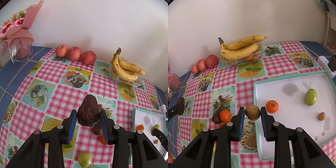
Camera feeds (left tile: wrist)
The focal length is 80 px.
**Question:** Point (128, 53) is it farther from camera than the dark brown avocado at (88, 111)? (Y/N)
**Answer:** Y

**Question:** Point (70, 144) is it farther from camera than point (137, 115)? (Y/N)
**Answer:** N

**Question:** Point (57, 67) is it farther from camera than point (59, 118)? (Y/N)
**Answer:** Y

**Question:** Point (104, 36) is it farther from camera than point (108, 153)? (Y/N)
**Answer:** Y

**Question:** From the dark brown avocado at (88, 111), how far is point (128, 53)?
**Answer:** roughly 42.8 cm

